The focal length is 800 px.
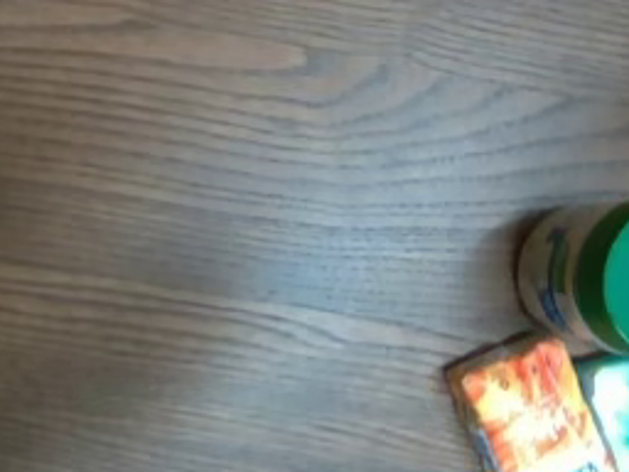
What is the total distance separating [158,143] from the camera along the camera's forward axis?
376 mm

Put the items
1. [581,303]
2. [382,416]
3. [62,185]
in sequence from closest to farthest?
[581,303], [62,185], [382,416]

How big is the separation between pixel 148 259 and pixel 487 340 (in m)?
0.170

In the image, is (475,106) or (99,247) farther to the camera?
(475,106)

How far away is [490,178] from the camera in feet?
1.318

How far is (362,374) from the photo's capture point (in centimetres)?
39.1

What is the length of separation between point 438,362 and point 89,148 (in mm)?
197

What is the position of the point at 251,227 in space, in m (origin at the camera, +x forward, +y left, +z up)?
(0.383, 0.031, 0.004)

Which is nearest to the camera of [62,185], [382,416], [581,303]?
[581,303]

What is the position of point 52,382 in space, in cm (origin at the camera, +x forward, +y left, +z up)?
(36.7, 12.5, -7.0)

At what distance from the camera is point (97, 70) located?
0.371m

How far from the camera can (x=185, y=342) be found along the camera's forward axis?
1.238 ft

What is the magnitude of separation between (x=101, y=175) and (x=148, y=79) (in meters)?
0.050

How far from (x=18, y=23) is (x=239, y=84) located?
0.107 m

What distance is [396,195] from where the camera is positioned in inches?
15.52

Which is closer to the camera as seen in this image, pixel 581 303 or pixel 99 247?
pixel 581 303

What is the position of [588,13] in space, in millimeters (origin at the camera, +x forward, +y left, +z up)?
(410, -132, 107)

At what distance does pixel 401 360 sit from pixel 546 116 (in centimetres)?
13.8

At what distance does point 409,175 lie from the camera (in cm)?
39.5

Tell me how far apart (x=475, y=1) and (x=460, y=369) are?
6.97 inches

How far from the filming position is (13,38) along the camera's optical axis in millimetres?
365

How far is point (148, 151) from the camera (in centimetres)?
37.5

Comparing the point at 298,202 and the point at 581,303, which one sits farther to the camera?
the point at 298,202
